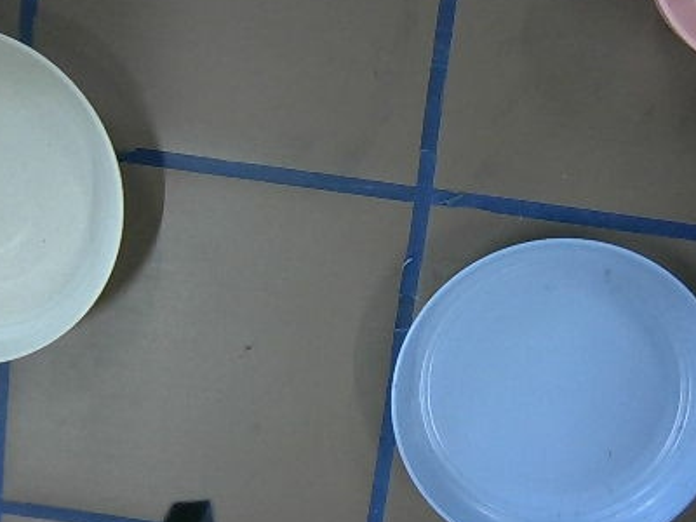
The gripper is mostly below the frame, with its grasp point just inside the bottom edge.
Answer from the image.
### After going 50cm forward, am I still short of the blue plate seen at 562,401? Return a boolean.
false

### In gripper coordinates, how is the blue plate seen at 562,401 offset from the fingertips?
It's 9.0cm to the right, 9.0cm down and 33.5cm forward in the gripper's frame.

